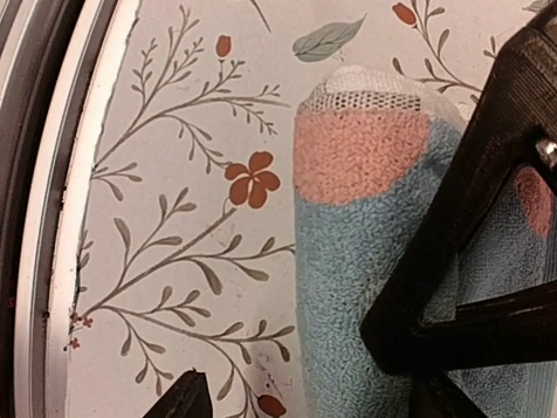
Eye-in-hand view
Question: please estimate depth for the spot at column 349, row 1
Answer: About 13.5 centimeters.

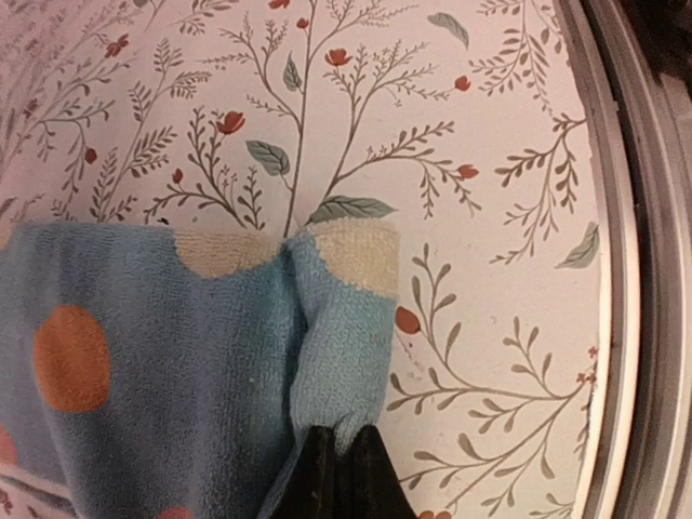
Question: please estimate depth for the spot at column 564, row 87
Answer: About 14.0 centimeters.

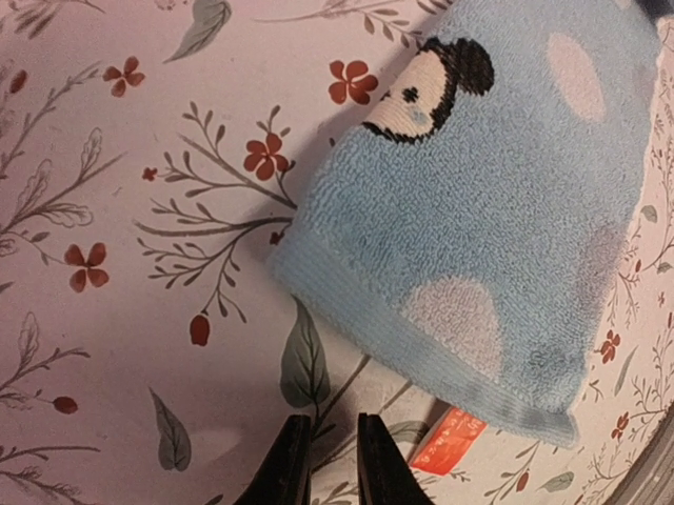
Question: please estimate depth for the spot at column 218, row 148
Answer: About 9.1 centimeters.

